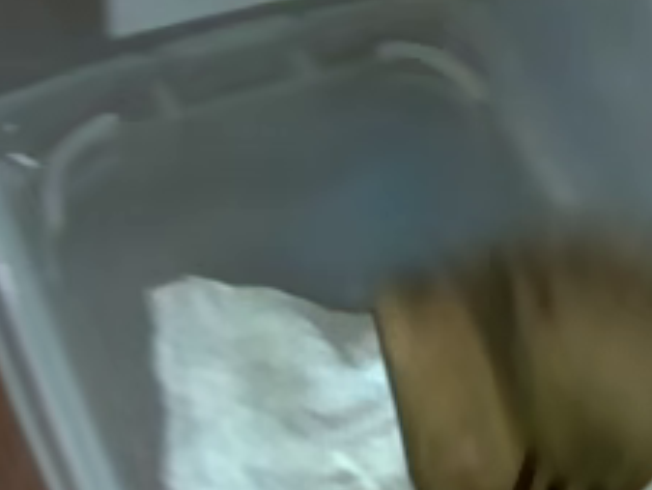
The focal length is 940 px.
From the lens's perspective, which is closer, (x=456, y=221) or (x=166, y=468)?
(x=166, y=468)

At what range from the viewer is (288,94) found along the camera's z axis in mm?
330

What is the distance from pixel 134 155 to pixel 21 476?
10.2 centimetres

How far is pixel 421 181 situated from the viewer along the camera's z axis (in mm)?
327

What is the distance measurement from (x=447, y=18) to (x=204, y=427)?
0.18 metres

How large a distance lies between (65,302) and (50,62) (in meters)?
0.07

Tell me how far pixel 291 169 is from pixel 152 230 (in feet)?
0.16

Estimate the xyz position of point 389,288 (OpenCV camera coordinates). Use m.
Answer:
(0.022, 0.014, 0.310)

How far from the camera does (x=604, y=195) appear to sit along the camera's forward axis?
322 mm

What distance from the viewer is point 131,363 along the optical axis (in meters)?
0.28

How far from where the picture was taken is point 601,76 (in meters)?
0.30

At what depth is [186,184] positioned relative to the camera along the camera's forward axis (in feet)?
1.02

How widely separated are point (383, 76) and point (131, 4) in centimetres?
9.2

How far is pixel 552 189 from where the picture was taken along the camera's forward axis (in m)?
0.34

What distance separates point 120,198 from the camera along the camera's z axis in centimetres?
30.3

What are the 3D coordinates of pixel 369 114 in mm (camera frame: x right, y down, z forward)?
(16, -45, 333)

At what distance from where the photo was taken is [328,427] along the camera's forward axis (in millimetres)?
262

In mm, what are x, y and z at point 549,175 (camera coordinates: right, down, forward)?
(82, -25, 336)

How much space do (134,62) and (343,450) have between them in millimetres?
141
